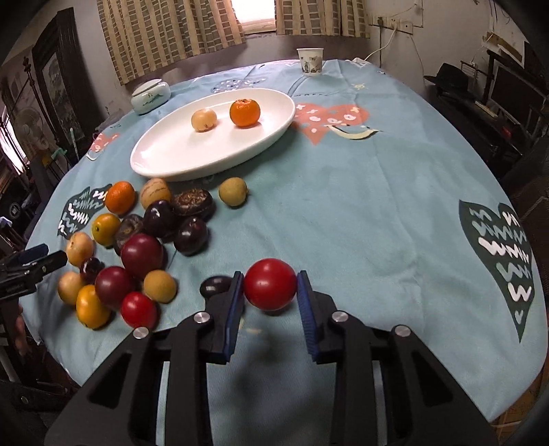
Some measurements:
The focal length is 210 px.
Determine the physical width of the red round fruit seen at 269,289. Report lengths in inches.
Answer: 1.1 inches.
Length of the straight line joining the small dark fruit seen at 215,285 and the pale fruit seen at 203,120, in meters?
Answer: 0.267 meters.
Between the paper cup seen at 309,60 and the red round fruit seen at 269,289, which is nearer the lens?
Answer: The red round fruit.
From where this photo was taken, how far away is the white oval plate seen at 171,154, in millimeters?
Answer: 282 millimeters.
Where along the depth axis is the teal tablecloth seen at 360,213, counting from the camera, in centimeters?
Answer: 17.3 centimeters.
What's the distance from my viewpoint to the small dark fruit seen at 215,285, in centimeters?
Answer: 13.3 centimeters.
